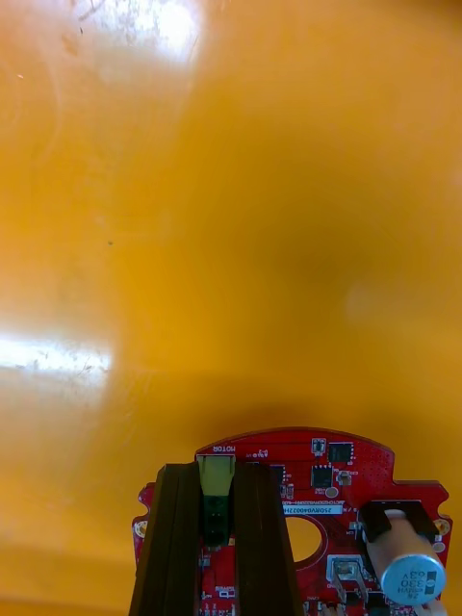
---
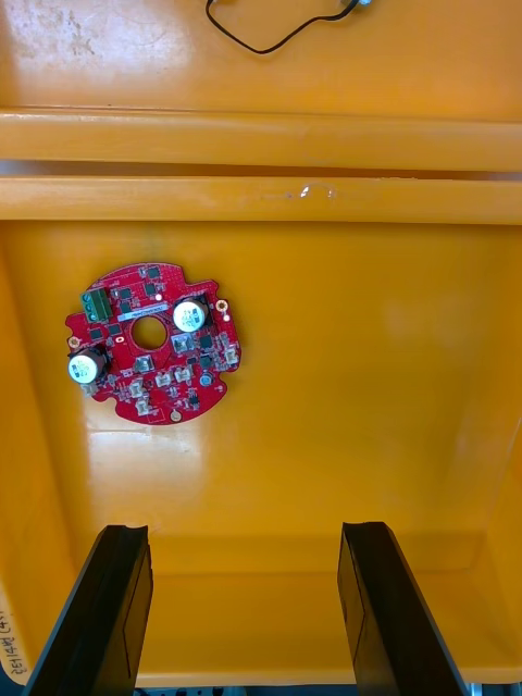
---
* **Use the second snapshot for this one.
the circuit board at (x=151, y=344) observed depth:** 23.4 centimetres
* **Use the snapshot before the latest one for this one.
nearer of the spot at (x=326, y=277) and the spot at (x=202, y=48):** The spot at (x=202, y=48)
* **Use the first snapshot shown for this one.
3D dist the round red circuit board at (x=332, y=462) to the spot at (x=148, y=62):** 11.6 centimetres
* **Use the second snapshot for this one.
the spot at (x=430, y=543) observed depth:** 31.2 centimetres
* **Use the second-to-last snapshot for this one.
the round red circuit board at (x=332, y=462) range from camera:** 11.0 centimetres
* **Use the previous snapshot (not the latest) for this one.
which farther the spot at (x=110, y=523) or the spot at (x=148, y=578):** The spot at (x=110, y=523)
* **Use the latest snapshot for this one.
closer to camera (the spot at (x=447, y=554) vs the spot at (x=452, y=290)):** The spot at (x=452, y=290)
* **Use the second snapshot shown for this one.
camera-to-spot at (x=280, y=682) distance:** 27.2 centimetres
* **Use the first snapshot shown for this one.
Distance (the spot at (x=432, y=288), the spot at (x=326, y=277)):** 3.2 centimetres
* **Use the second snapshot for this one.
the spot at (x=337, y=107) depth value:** 19.5 centimetres
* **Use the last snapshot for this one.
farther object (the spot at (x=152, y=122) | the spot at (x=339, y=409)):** The spot at (x=339, y=409)
